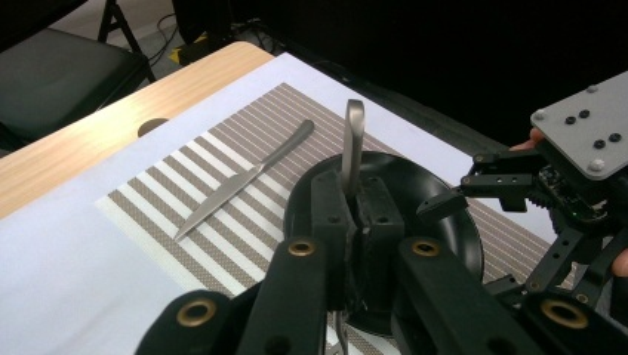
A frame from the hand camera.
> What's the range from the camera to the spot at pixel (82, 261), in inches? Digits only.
11.6
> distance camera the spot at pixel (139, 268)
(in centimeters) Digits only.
29.9
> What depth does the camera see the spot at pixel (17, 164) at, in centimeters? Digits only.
36.5
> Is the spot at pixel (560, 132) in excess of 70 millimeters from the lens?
yes
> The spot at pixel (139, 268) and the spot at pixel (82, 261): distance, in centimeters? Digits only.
5.2
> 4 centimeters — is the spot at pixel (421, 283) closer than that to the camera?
no
